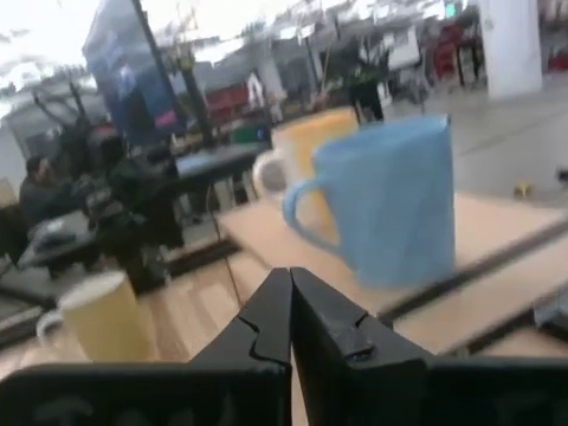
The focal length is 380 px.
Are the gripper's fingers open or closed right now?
Closed, tips together
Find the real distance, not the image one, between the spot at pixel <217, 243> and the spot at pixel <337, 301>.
Approx. 30.5 inches.
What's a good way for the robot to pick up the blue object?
Gently, by the handle or rim
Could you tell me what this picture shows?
A dark gripper points toward a blue mug and two yellow mugs on light wooden surfaces, with a blurry, cluttered workspace behind them.
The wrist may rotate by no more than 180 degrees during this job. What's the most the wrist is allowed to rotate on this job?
180 degrees
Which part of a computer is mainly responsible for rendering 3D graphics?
The GPU
